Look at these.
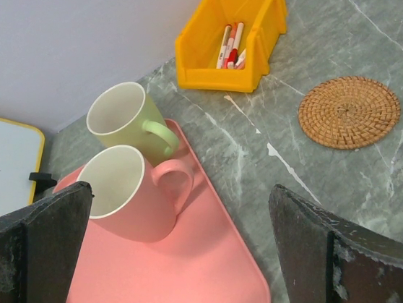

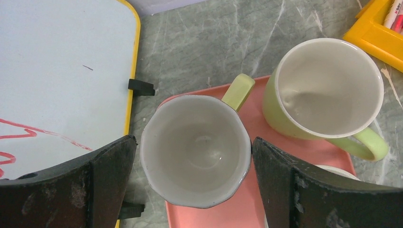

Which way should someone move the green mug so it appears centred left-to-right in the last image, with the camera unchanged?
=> Left
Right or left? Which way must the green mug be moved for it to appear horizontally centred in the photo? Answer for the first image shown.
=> Right
